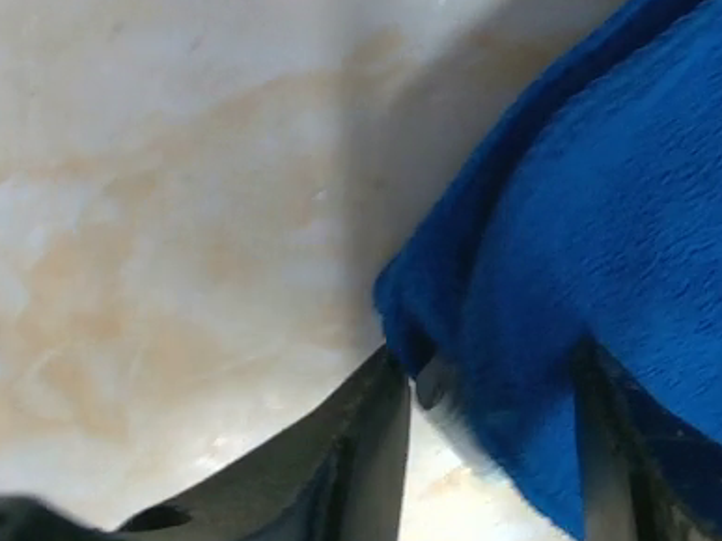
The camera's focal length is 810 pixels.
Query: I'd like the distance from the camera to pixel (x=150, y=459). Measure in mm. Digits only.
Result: 158
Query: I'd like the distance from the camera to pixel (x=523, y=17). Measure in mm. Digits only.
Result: 123
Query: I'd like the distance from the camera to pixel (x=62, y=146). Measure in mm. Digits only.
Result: 126
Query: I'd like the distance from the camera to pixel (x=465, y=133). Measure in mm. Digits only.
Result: 132
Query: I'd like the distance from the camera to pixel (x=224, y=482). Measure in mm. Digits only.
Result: 88
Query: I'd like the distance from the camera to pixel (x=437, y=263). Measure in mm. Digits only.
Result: 139
